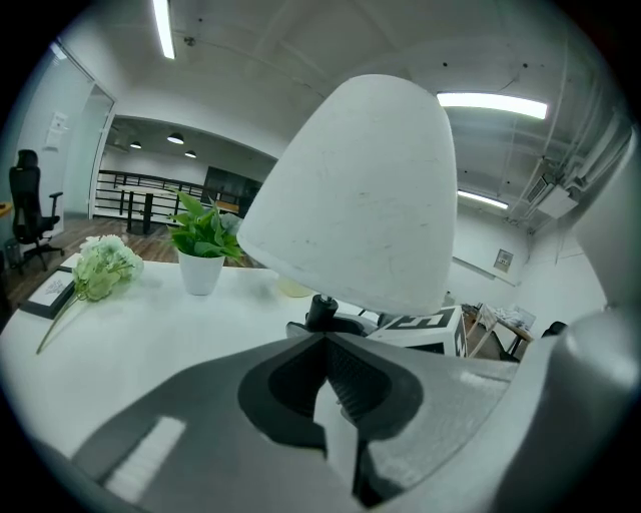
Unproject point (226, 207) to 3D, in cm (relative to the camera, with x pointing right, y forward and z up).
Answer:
(-164.1, 229.5, 85.7)

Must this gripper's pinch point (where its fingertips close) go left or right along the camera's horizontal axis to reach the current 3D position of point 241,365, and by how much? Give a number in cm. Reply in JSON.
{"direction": "left", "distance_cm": 4.6}

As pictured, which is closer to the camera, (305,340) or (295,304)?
(305,340)

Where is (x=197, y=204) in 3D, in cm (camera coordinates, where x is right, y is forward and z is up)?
(-20.8, 20.4, 8.8)

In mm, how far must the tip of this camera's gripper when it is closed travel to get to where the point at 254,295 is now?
306

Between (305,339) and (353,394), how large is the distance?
4.5 centimetres

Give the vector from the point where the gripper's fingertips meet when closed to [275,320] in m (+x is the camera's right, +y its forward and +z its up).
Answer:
(-0.106, 0.190, -0.080)

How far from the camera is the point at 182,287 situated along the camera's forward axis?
26.4 cm

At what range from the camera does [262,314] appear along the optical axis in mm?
304

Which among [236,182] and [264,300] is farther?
[236,182]

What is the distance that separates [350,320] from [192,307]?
0.943ft

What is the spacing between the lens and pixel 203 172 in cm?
302.3

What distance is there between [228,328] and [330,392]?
0.198 meters

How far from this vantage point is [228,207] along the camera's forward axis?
7.611ft

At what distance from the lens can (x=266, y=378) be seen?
51mm

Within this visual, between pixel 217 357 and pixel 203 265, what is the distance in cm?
16.7

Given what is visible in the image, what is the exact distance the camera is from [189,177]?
9.441 ft

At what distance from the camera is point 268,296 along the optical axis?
376 mm

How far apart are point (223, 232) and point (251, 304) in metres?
0.169

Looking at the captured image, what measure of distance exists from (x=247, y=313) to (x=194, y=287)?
124mm

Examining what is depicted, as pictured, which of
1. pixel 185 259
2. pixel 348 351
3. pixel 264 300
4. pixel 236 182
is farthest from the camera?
pixel 236 182

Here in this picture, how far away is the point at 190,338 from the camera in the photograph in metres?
0.173

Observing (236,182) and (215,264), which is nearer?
(215,264)

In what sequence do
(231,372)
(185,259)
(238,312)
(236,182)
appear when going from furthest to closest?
(236,182) > (238,312) > (185,259) > (231,372)

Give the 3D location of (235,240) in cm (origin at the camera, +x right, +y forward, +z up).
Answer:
(-19.0, 30.7, 3.6)

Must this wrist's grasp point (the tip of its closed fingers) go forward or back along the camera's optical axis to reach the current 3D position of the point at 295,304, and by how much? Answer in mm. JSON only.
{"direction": "forward", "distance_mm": 280}

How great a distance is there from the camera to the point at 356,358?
0.236 feet
